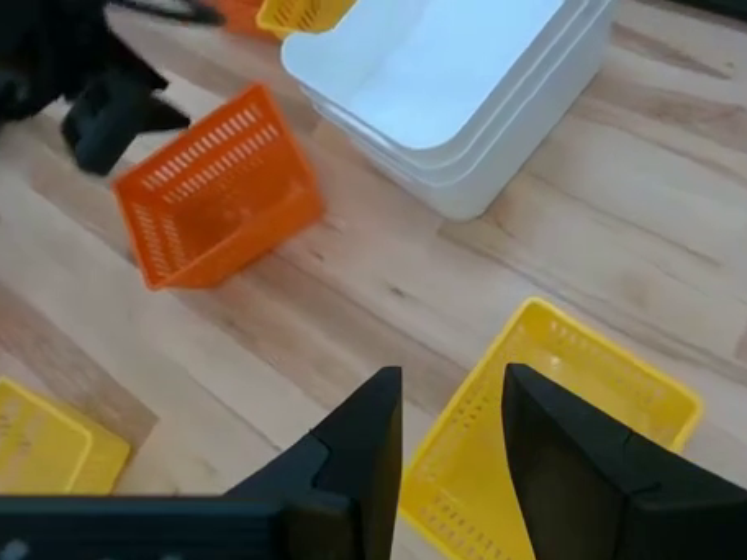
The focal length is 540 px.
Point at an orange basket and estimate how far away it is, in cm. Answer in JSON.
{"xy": [218, 197], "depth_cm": 47.3}
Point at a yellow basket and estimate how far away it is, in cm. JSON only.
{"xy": [457, 505], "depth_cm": 35.5}
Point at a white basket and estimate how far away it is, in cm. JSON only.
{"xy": [461, 195], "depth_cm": 37.0}
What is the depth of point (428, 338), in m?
0.39
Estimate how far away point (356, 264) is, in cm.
42.7
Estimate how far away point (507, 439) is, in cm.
10.1
